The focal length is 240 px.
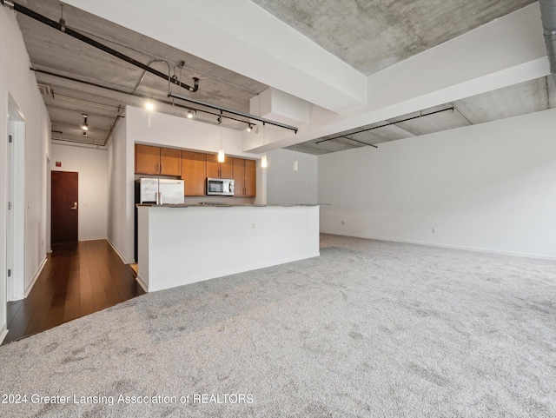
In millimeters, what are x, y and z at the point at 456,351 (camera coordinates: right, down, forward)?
(1449, 1156, 1983)

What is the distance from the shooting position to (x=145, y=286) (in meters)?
3.41

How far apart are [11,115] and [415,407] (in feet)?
15.3

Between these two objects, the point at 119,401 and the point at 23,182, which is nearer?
the point at 119,401

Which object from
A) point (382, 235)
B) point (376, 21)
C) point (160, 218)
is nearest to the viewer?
point (376, 21)

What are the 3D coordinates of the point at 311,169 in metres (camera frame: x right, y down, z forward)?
(1.35, -1.62, 9.90)

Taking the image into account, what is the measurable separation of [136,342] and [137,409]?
777 mm

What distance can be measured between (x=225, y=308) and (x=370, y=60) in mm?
3774

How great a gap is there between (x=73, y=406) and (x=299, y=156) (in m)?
8.93

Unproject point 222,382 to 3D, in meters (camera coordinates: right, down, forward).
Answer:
(-0.36, 1.15, 1.62)

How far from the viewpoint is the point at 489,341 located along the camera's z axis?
7.02 ft

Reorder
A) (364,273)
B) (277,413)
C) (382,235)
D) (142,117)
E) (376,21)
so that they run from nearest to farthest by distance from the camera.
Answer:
(277,413)
(376,21)
(364,273)
(142,117)
(382,235)

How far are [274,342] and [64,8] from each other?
3.90m

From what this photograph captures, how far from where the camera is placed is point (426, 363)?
1.83 meters

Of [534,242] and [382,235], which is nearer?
[534,242]

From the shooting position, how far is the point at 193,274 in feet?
12.1

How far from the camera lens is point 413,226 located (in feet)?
24.1

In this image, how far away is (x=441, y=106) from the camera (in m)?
5.14

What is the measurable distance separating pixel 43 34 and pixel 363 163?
8.10 m

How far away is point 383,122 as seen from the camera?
19.6 ft

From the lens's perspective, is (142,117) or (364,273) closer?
(364,273)

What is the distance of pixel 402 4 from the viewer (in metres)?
2.46

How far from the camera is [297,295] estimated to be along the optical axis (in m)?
3.16
